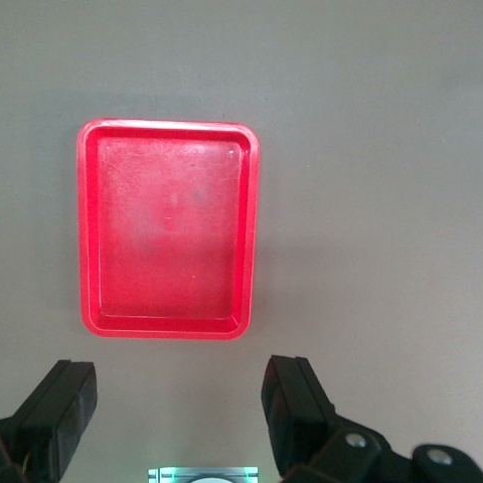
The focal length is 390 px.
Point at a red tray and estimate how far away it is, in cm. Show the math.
Position in the image: (168, 186)
Edges: (163, 336), (169, 122)
Span in pixels = √((169 - 163)² + (336 - 122)²) = 214 px
Physical span ≈ 32.8 cm
Depth = focal length × physical span / span in pixels = 390 × 32.8 / 214 = 59.8 cm
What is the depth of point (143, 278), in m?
0.626
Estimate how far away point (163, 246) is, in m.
0.617
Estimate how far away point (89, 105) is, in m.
0.577
